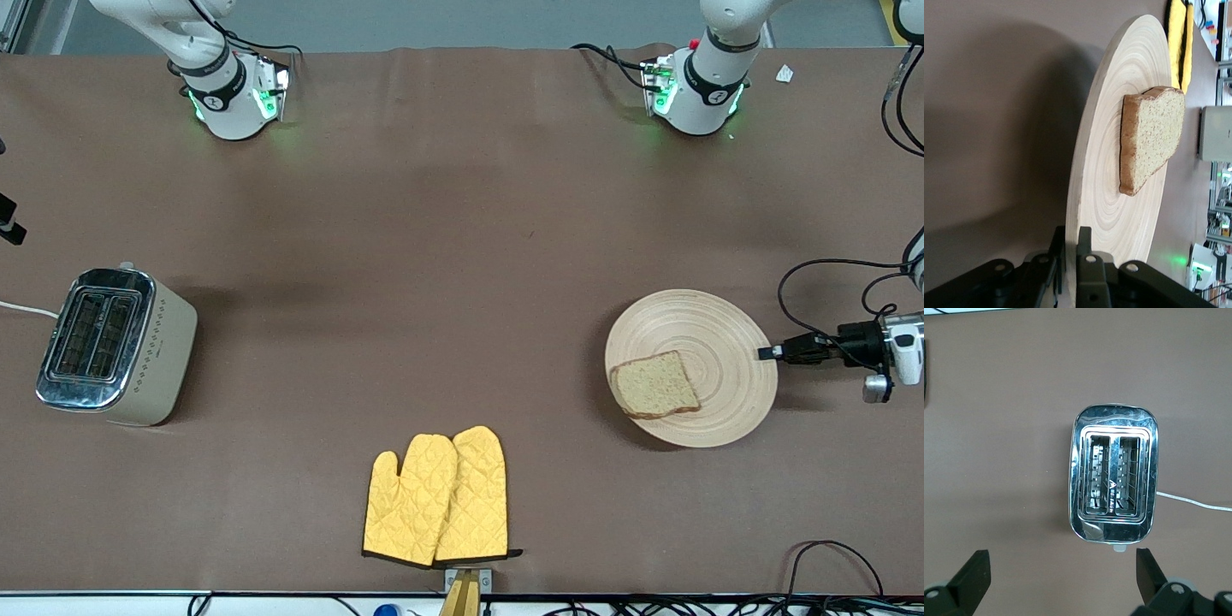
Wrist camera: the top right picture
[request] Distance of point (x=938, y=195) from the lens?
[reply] 16.1 centimetres
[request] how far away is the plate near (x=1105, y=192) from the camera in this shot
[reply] 24.9 centimetres
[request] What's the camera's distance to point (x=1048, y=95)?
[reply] 24.2 centimetres
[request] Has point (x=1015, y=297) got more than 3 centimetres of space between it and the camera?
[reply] yes
